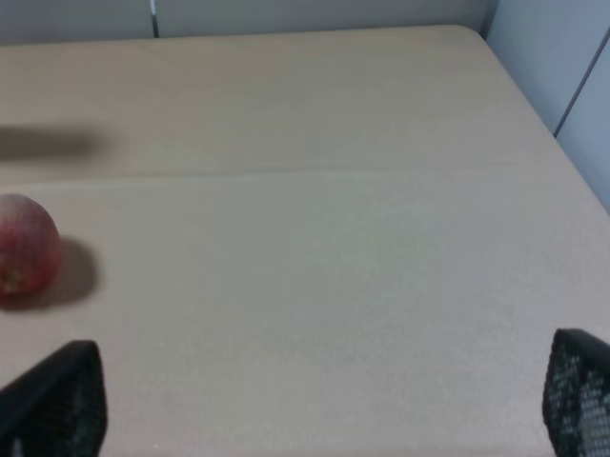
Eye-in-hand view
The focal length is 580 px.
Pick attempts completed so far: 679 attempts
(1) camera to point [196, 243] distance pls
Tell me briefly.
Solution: Estimated at 469 millimeters.
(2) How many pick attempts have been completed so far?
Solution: 679 attempts
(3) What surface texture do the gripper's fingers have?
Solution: A bumpy, grid-like texture
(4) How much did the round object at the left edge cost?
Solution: The photo can't show what it cost.
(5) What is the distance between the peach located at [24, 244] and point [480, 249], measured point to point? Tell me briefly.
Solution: It comes to 348 millimeters.
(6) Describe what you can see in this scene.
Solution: A mostly empty beige tabletop fills the view, with a round reddish object partly cut off at the left edge. Dark gripper fingers show in the two bottom corners, and there are blue-grey panels behind and to the right of the table.
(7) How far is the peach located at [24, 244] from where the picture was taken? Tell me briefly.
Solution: It's roughly 391 millimeters from the lens.
